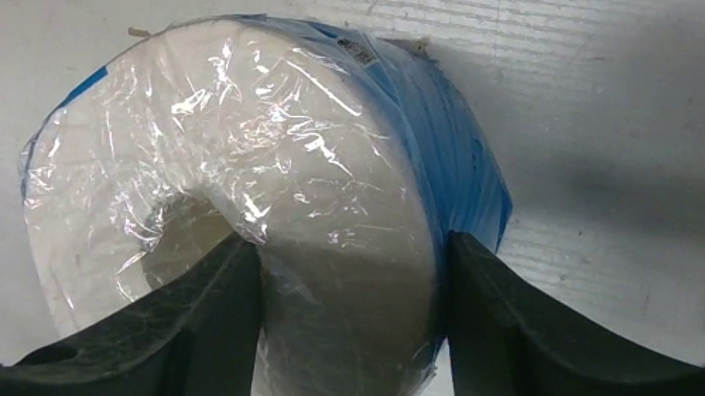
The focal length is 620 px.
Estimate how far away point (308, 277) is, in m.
0.130
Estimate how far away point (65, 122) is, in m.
0.151
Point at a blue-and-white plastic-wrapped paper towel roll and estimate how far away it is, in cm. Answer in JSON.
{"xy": [263, 126], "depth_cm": 13.1}
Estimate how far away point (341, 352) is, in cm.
13.0
